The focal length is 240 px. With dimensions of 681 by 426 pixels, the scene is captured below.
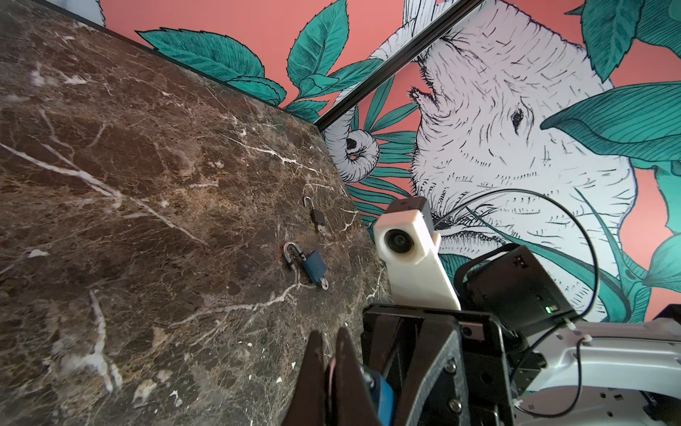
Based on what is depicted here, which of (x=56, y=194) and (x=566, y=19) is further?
(x=566, y=19)

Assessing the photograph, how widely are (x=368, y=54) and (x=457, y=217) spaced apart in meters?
0.500

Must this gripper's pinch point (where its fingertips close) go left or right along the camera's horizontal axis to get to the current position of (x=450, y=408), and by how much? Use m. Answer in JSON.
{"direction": "right", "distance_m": 0.071}

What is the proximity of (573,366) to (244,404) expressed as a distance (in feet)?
1.087

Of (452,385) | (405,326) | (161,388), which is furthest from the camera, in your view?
(161,388)

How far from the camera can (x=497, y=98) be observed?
0.637 meters

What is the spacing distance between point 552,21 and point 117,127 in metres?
0.897

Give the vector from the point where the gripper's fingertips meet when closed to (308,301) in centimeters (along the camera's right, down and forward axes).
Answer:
(-3.9, 9.1, 28.7)

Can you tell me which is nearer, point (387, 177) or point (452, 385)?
point (452, 385)

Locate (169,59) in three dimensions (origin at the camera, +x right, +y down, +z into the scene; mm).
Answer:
(-256, -213, 374)

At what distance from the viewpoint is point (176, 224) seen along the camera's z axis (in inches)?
10.36

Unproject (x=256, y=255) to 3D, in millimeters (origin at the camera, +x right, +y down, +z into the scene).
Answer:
(-108, 66, 336)

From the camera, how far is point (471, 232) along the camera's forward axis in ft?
2.241

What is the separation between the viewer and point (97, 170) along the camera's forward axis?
0.738 feet

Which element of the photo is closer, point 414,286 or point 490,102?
point 414,286

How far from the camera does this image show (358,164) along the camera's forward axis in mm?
815

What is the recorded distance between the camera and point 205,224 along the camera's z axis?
0.292 metres

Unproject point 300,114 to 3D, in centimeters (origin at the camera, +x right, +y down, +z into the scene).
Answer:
(-10.3, -26.8, 75.3)

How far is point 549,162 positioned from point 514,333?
586 millimetres

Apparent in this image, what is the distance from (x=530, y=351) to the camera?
21.2cm

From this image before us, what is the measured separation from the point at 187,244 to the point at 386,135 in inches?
25.80

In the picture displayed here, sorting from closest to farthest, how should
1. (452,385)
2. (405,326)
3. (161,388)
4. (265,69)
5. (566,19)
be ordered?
(452,385) → (405,326) → (161,388) → (265,69) → (566,19)

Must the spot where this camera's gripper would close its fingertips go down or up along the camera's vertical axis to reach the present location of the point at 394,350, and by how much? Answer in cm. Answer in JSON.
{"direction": "down", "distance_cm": 3.9}

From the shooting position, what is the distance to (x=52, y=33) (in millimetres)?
246

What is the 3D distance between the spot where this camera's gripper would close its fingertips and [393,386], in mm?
87

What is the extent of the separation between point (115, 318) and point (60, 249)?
6.3cm

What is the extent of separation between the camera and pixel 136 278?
0.695 feet
